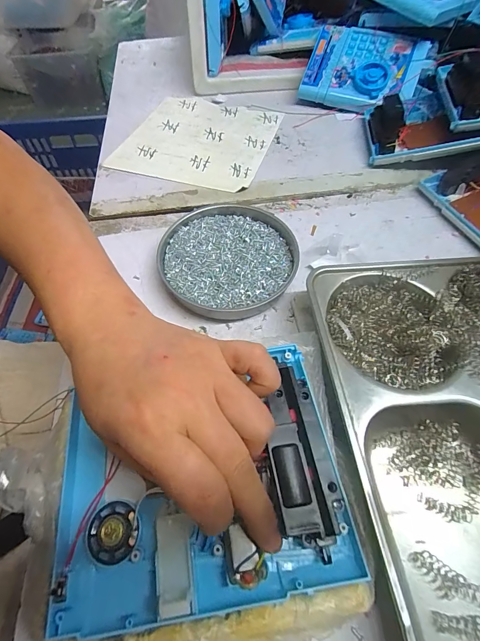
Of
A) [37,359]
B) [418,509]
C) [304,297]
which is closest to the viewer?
[418,509]

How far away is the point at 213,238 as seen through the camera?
349 millimetres

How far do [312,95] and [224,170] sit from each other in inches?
8.57

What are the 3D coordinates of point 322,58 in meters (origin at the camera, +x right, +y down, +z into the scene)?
(0.129, -0.421, 0.487)

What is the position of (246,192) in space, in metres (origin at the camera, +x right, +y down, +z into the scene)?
(0.005, -0.162, 0.393)

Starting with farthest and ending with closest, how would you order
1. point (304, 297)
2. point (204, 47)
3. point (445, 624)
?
1. point (204, 47)
2. point (304, 297)
3. point (445, 624)

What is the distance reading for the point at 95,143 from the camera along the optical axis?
3.303 ft

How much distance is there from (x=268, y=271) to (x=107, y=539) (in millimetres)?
240

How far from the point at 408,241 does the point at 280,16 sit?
19.79 inches

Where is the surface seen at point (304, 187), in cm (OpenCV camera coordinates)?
(7.7, -17.0, 40.2)

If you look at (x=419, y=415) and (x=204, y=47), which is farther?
(x=204, y=47)

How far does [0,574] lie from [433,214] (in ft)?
1.720

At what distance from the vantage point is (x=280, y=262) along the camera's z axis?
13.10 inches

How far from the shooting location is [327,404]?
244 mm

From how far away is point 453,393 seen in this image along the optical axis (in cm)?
24.8

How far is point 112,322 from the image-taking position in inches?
7.75

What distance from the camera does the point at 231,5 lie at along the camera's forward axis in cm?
45.5

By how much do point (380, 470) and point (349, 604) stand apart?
0.271 ft

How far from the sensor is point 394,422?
26.0 cm

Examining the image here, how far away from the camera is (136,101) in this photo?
518 millimetres

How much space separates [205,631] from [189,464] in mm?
91

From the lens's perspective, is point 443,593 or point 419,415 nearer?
point 443,593

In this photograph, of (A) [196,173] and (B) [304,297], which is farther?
(A) [196,173]
